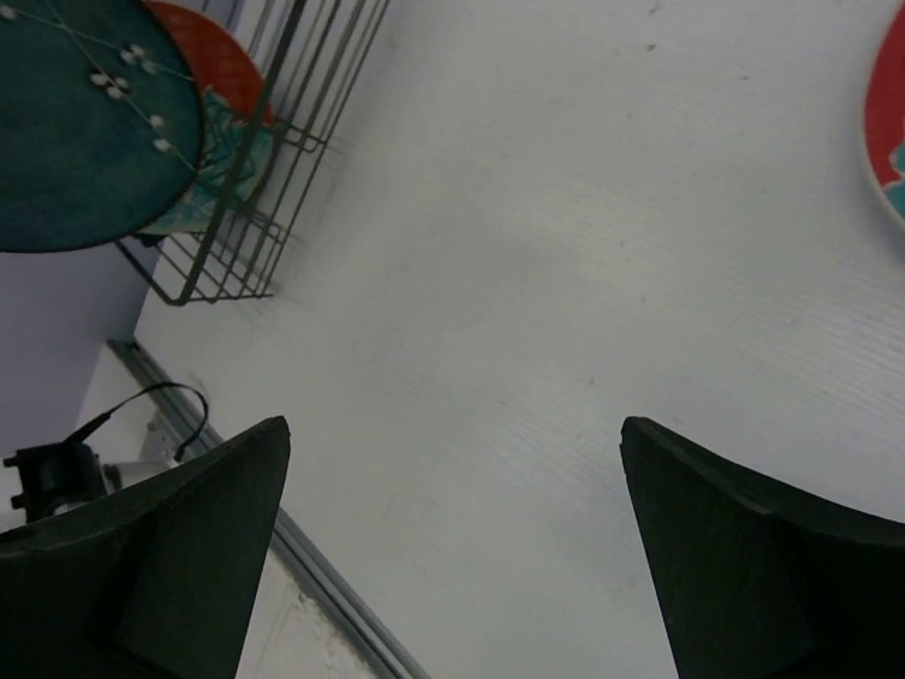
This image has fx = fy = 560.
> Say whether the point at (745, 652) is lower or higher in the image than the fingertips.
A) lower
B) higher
A)
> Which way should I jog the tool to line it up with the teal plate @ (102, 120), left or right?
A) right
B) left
B)
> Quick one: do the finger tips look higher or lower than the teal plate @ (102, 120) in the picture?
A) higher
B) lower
B)
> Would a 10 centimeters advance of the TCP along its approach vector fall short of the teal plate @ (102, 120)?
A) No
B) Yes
B)
